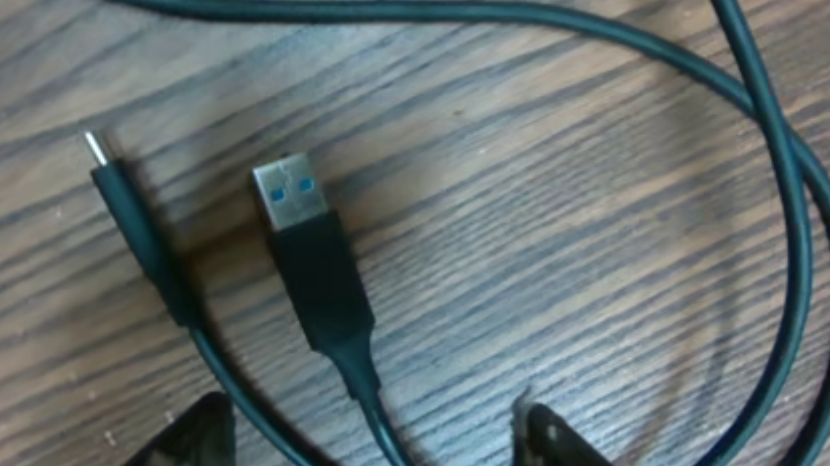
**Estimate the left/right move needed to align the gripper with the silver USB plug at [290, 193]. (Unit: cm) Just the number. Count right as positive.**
-1.7

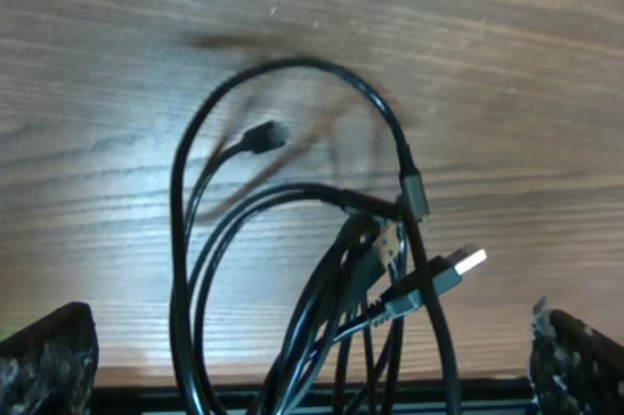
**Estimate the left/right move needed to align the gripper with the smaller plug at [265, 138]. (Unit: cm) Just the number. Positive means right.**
-2.7

